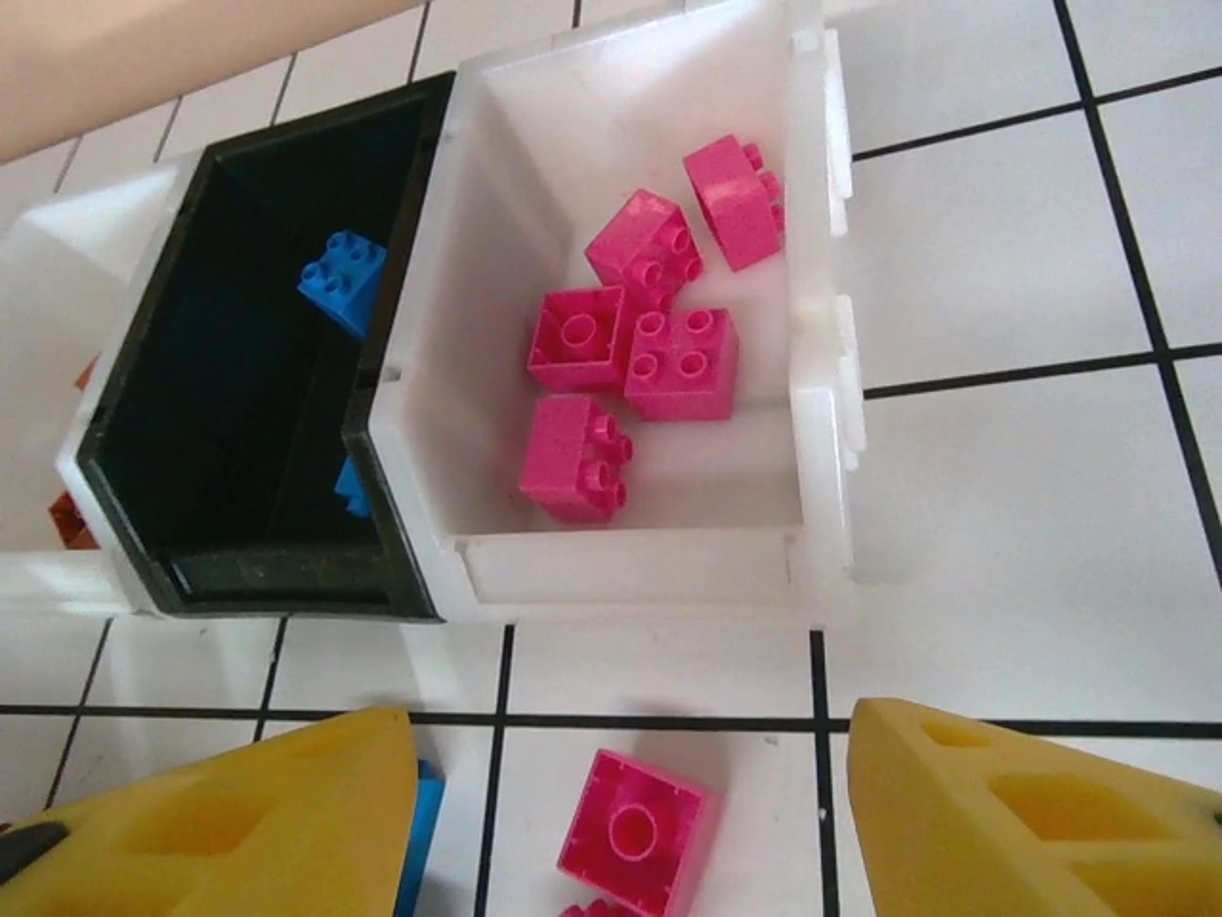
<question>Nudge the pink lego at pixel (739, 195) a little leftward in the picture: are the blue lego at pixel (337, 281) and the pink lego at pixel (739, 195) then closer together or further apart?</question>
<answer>Closer together.</answer>
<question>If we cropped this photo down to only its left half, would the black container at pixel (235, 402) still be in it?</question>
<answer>Yes.</answer>
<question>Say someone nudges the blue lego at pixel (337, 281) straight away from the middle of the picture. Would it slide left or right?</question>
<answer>Left.</answer>
